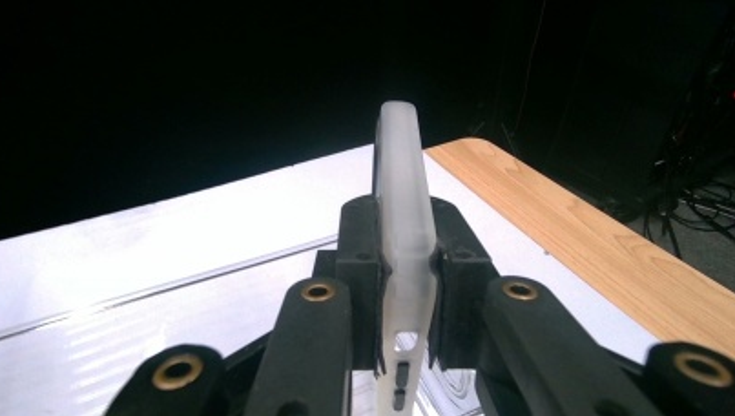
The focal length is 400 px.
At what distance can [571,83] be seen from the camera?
119.5 centimetres

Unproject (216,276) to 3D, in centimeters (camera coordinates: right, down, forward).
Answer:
(-10.6, 4.8, 27.6)

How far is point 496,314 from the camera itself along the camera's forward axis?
6.6 cm

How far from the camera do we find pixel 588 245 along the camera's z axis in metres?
0.318

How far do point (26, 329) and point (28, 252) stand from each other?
8.1 centimetres

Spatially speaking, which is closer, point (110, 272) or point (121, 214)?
point (110, 272)

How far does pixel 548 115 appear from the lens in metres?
1.286

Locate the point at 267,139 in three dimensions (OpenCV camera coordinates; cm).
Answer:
(-20.3, -13.9, 80.0)

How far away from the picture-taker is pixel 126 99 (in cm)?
62.5

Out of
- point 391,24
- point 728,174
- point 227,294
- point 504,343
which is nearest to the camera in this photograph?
point 504,343

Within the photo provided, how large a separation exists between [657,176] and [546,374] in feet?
5.041

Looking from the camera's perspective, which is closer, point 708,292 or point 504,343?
point 504,343

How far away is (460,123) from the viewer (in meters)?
1.172

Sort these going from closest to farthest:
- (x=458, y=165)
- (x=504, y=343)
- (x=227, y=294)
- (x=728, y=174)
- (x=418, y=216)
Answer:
(x=504, y=343) < (x=418, y=216) < (x=227, y=294) < (x=458, y=165) < (x=728, y=174)

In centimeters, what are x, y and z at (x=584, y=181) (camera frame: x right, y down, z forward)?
(73.7, -9.0, 135.1)

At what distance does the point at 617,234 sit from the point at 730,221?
1433 millimetres

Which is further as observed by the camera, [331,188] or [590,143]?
[590,143]

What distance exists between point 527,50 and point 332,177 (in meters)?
1.003

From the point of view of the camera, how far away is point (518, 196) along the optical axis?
1.219 ft

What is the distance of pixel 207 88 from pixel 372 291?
2.326 ft

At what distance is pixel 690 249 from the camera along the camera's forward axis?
1266 mm

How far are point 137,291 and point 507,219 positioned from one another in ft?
0.959

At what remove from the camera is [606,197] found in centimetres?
133.8
